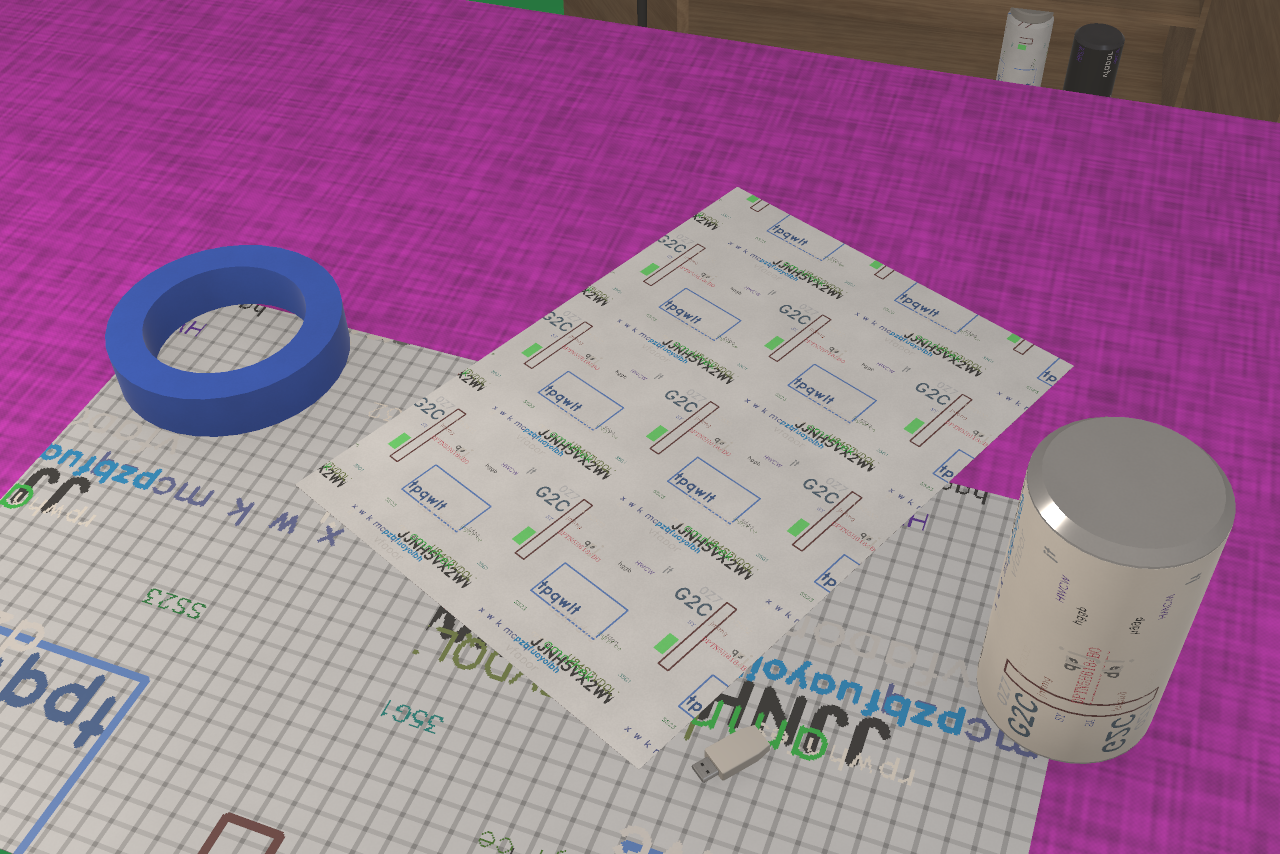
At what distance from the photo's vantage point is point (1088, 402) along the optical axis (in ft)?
2.210

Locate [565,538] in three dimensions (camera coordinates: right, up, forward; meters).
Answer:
(-0.032, -0.047, 0.620)

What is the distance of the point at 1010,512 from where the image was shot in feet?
2.055

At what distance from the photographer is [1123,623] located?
47.5cm

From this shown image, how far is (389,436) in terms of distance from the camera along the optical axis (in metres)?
0.665

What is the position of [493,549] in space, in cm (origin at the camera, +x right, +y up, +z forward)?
(-6.2, -5.2, 61.7)

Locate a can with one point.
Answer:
[1100, 585]

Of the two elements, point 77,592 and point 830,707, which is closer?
point 830,707

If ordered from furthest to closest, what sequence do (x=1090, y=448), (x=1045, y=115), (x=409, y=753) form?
(x=1045, y=115) → (x=409, y=753) → (x=1090, y=448)

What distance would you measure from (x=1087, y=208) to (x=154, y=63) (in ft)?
1.829

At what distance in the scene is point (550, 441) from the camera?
0.661 metres

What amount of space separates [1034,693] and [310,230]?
45.2 centimetres

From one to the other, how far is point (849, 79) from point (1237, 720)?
45.8 centimetres

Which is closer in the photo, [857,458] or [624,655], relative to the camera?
[624,655]

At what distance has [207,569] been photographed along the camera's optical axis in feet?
2.009

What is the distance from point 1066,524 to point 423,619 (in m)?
0.262

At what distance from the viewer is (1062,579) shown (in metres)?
0.474

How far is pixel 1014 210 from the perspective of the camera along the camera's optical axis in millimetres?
776
